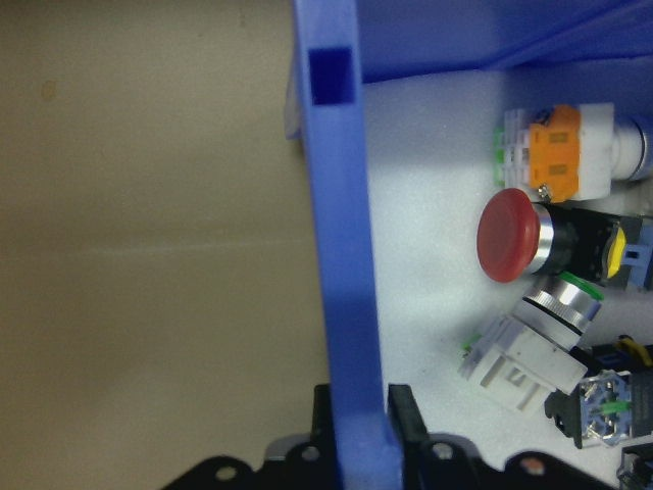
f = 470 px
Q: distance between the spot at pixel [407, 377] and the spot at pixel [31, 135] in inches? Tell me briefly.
My estimate is 8.3 inches.
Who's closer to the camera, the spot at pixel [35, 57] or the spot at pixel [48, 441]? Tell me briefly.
That would be the spot at pixel [35, 57].
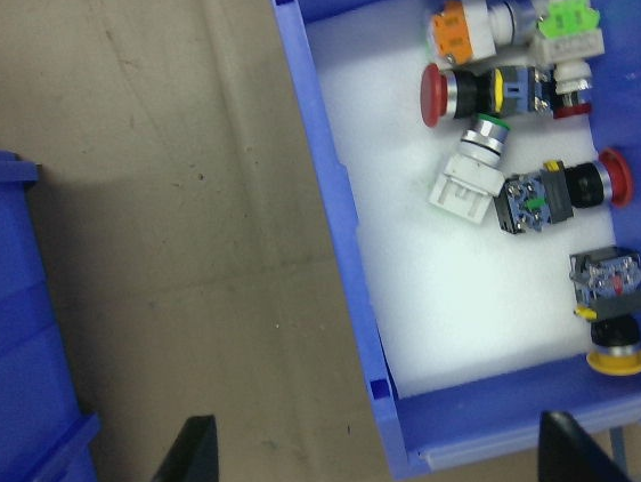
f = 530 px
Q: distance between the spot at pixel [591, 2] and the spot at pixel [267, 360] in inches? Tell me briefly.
My estimate is 12.5 inches.
